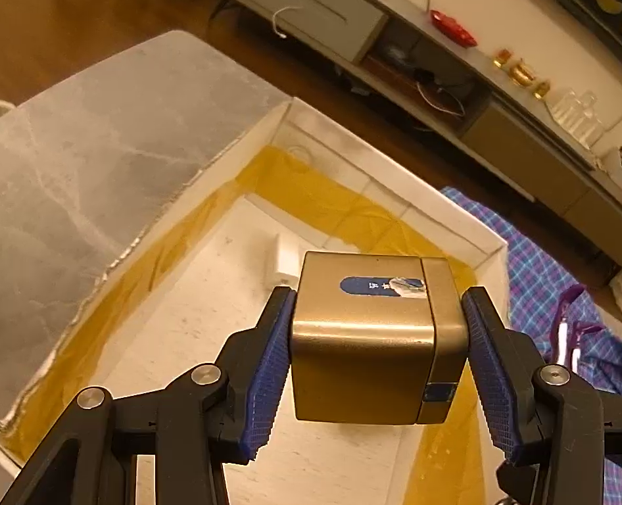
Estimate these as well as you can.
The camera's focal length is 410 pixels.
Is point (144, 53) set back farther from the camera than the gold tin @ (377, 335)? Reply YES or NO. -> YES
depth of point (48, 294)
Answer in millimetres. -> The camera is 248 mm from point (48, 294).
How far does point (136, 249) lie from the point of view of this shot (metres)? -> It's 0.175 m away.
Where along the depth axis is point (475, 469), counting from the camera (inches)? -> It's 8.2 in away.
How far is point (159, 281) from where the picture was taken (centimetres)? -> 25.7 cm from the camera.
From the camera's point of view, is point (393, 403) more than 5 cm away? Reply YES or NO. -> YES
